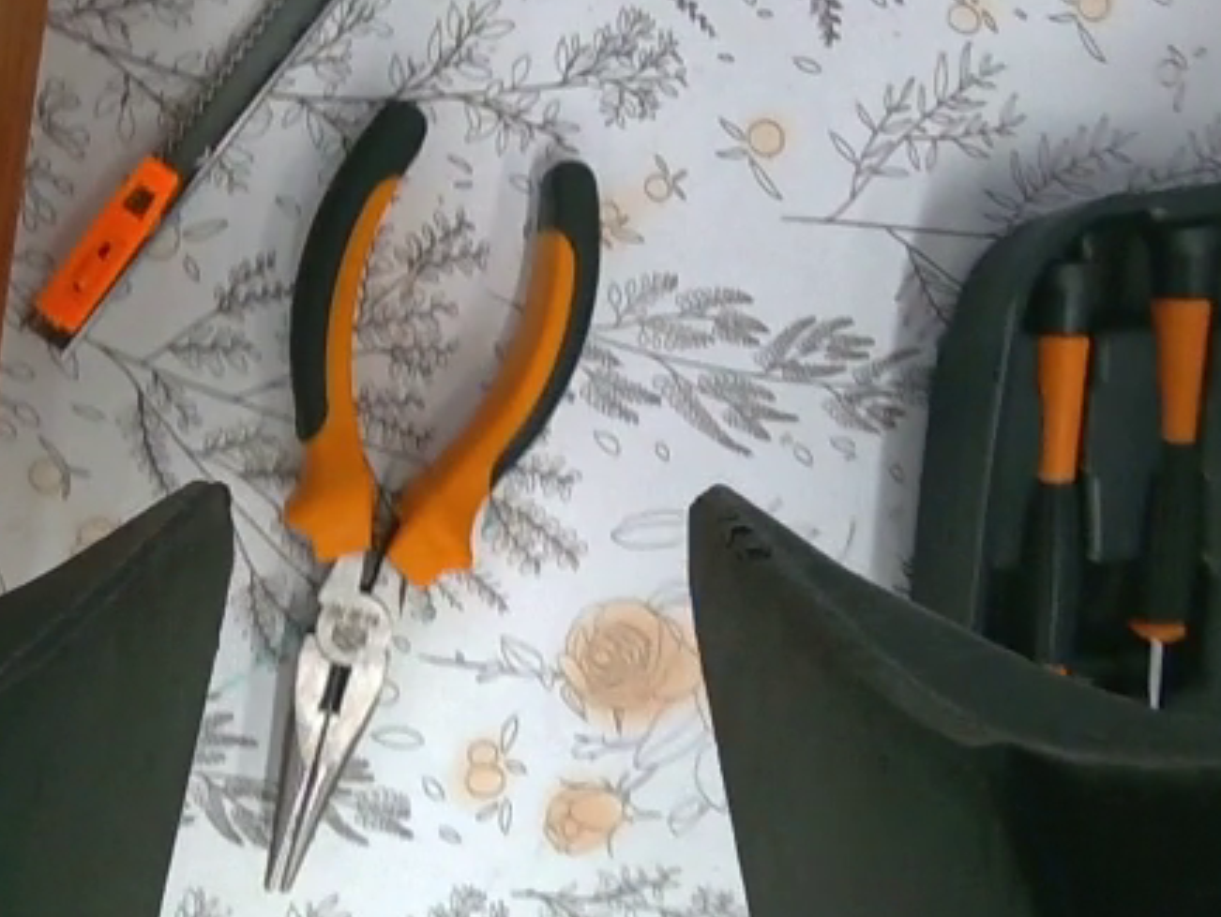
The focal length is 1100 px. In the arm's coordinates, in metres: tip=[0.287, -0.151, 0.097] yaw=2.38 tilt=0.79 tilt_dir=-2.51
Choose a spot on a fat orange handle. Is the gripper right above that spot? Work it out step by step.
Fat orange handle: pixel (336, 499)
Where the gripper would land: (387, 420)
Error right in the image ≈ -0.012 m
Error up in the image ≈ -0.013 m
Image right, in the arm's axes = (cos(yaw), sin(yaw)) = (cos(2.38), sin(2.38)) = (-0.724, 0.690)
Image up, in the arm's axes = (-sin(yaw), cos(yaw)) = (-0.690, -0.724)
Move = error right × image right + error up × image up = -0.012 × (-0.724, 0.690) + (-0.013) × (-0.690, -0.724) = (0.018, 0.001) m
Target = tip + move = (0.287, -0.151) + (0.018, 0.001) = (0.305, -0.150) m
Distance to move = √(0.018² + 0.001²) = 0.018 m
Lined up (within 0.02 m)? 0.018 < 0.02, so yes
